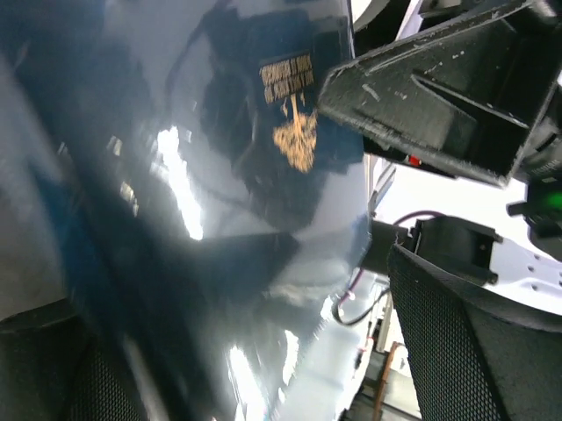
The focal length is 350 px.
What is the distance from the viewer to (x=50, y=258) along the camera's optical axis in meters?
0.099

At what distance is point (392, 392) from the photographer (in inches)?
109.46

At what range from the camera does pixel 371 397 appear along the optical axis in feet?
9.041

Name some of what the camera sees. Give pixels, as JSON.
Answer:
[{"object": "glossy navy cover", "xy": [176, 219]}]

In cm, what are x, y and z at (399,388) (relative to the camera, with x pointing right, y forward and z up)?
(92.6, 277.4, -143.5)

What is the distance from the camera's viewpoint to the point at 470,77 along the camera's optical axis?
129mm

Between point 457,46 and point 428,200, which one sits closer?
point 457,46

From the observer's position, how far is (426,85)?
12.4 cm

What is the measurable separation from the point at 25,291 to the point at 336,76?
113mm

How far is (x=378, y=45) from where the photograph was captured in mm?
203

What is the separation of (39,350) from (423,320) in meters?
0.102

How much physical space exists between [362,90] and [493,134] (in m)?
0.058

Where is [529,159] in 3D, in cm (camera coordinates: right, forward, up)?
(14.6, 20.3, 3.1)

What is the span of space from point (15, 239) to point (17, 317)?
0.022 meters

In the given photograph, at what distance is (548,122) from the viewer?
7.46 inches

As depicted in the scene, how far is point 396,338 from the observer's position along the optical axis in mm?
1308

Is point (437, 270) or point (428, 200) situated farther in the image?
point (428, 200)

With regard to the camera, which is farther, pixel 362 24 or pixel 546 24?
pixel 362 24
